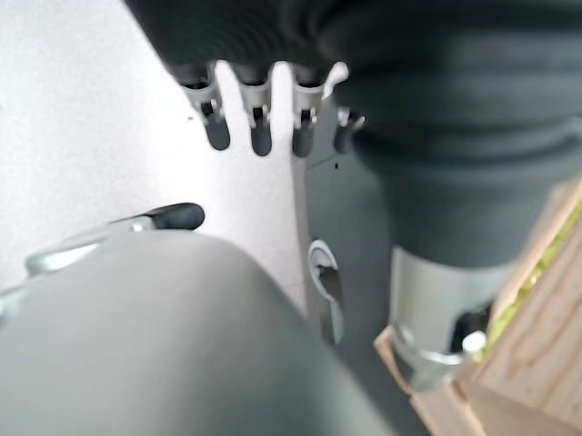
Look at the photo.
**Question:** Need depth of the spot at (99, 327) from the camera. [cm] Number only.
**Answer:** 12.1

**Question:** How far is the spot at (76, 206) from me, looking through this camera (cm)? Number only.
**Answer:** 55.6

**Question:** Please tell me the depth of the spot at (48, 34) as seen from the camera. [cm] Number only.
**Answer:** 52.9

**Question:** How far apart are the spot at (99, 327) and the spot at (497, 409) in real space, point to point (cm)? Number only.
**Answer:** 20.4

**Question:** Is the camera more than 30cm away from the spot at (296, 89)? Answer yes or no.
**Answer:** no

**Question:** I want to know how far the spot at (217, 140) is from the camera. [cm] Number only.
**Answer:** 16.2

